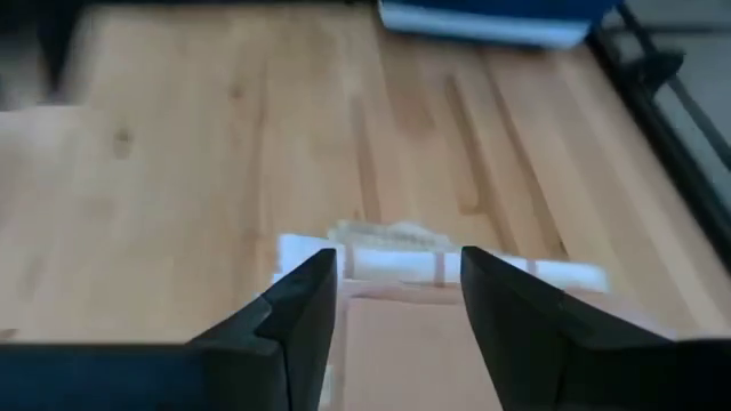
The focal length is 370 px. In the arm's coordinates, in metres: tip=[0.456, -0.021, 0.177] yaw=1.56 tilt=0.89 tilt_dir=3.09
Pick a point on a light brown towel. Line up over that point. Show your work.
Light brown towel: at (417, 344)
Where the gripper would land: (370, 349)
Gap right in the picture: about 0.028 m
Gap up in the picture: about 0.003 m
Picture right, in the arm's axes = (cos(yaw), sin(yaw)) = (cos(1.56), sin(1.56)) = (0.011, 1.000)
Picture up, in the arm's axes = (-sin(yaw), cos(yaw)) = (-1.000, 0.011)
Move = gap right * picture right + gap up * picture up = 0.028 * (0.011, 1.000) + 0.003 * (-1.000, 0.011) = (-0.003, 0.028) m
New position = tip + move = (0.456, -0.021) + (-0.003, 0.028) = (0.453, 0.007) m
Length of the move = sqrt((-0.003)^2 + 0.028^2) = 0.028 m
Lined up to begin with (within 0.02 m)? 0.028 >= 0.02, so no
